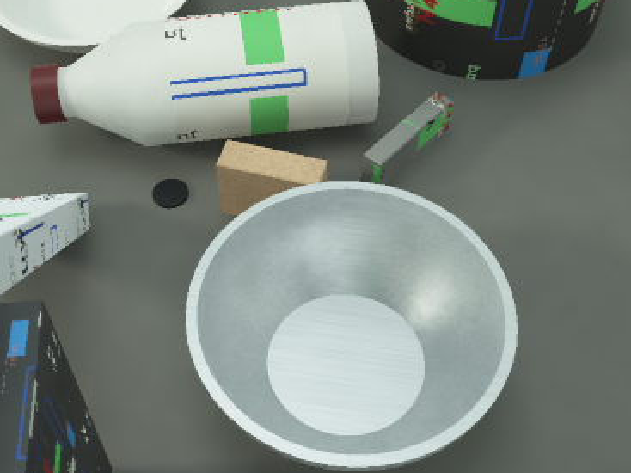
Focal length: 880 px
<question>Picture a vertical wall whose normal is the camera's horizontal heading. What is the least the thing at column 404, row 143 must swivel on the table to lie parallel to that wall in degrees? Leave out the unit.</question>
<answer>48</answer>
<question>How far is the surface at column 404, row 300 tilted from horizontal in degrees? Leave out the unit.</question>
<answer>47</answer>
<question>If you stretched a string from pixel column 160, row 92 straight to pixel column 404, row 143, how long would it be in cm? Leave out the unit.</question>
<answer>12.4</answer>
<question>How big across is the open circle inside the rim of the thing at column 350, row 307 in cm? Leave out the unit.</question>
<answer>12.2</answer>
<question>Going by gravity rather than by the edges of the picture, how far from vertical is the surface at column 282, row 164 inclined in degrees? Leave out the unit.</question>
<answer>90</answer>
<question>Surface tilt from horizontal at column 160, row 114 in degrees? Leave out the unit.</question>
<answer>76</answer>
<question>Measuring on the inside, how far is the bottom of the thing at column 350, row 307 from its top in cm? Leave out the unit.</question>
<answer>4.4</answer>
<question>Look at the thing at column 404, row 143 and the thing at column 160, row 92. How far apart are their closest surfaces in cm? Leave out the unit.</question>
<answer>1.1</answer>
